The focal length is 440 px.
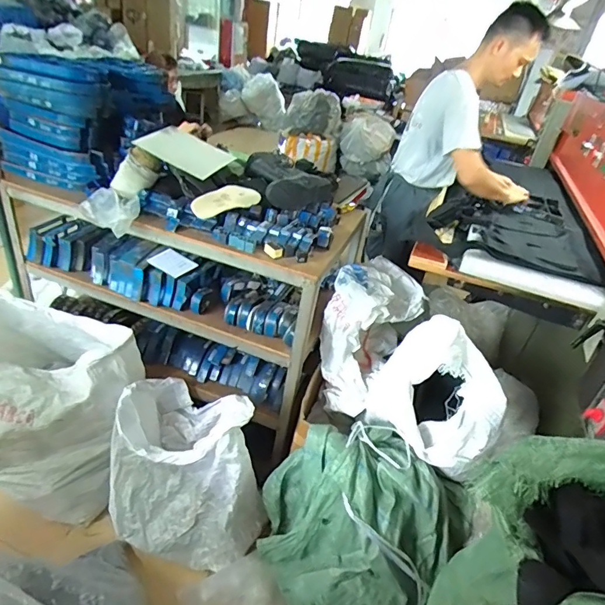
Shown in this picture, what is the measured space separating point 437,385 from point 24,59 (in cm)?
130.2

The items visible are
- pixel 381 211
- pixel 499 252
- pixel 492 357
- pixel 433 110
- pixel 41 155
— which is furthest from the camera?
pixel 492 357

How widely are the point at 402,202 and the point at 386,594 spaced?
1312 millimetres

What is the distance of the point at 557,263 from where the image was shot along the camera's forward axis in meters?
1.346

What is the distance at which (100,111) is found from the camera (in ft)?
3.967

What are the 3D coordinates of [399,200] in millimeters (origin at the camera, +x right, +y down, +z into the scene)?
(387, -408, 1745)

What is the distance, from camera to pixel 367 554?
1.049 meters

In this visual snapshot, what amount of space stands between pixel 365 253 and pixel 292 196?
0.618 metres

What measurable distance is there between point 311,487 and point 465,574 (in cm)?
59.0

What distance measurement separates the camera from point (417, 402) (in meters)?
1.174

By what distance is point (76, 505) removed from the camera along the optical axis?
55.38 inches

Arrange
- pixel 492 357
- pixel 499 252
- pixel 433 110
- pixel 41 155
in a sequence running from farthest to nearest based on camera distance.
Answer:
pixel 492 357, pixel 433 110, pixel 499 252, pixel 41 155

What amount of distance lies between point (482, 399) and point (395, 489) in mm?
321

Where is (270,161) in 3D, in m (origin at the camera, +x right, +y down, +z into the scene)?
(-0.110, -0.486, 1.502)

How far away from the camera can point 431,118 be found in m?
1.558

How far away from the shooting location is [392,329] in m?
1.684

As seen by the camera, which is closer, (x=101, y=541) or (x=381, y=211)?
(x=101, y=541)

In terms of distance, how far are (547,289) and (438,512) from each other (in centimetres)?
70.4

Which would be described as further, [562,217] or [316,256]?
[562,217]

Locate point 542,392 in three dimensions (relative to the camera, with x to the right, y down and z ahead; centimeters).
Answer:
(91.4, 34.4, 166.1)

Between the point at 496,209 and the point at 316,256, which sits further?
the point at 496,209

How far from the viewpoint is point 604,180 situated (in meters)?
1.596

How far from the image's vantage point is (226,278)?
148.8 centimetres
